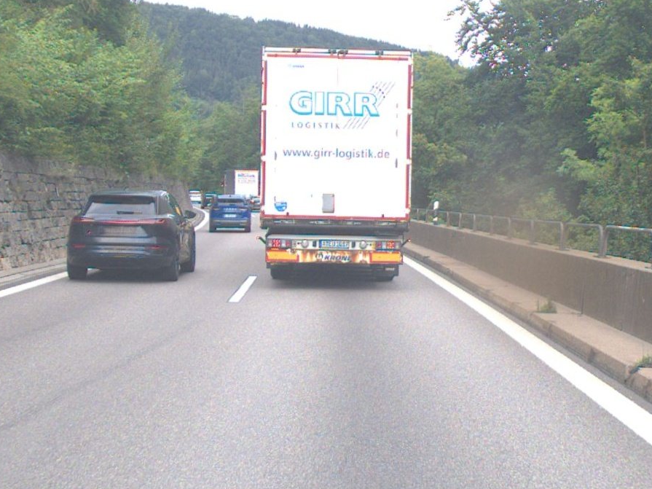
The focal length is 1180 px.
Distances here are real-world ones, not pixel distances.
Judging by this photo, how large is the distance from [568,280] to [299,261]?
507cm

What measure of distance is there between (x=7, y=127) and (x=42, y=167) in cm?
358

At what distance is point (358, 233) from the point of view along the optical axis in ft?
75.5

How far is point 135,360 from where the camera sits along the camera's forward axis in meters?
11.4

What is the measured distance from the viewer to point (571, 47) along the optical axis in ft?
189

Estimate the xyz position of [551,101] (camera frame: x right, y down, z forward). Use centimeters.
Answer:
(993, -598, 5116)

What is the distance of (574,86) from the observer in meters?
51.1

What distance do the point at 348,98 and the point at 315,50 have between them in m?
0.91

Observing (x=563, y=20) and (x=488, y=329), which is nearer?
(x=488, y=329)

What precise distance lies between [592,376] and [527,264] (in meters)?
9.21

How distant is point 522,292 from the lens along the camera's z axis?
18184 mm

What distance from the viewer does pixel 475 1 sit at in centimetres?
6097

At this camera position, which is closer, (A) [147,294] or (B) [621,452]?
(B) [621,452]

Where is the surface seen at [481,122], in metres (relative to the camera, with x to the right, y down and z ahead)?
(8.28, -6.22, 62.09)

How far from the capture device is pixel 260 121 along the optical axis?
19.0 m

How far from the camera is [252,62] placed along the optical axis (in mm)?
18967

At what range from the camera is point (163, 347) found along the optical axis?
486 inches

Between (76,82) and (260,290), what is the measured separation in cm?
1081

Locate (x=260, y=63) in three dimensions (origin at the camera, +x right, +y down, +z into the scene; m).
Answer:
(-1.07, -2.82, 19.18)

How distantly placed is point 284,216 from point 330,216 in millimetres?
752

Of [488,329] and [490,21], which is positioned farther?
[490,21]

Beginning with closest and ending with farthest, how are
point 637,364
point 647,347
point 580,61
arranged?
point 637,364 → point 647,347 → point 580,61

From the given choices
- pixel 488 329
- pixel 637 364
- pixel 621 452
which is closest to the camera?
pixel 621 452
